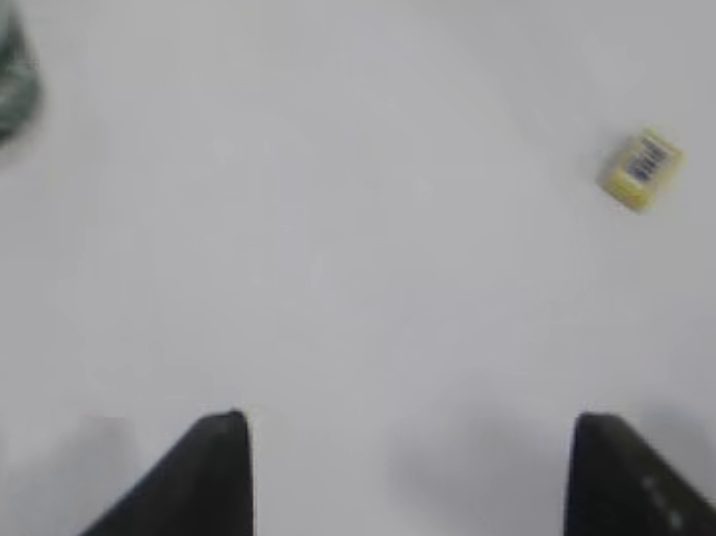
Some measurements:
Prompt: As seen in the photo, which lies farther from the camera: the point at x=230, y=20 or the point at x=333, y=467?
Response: Of the pair the point at x=230, y=20 and the point at x=333, y=467, the one farther out is the point at x=230, y=20.

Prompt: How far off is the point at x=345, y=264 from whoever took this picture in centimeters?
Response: The estimated depth of the point at x=345, y=264 from the camera is 39.3 cm.

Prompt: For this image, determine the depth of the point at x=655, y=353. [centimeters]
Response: The depth of the point at x=655, y=353 is 39.1 cm.

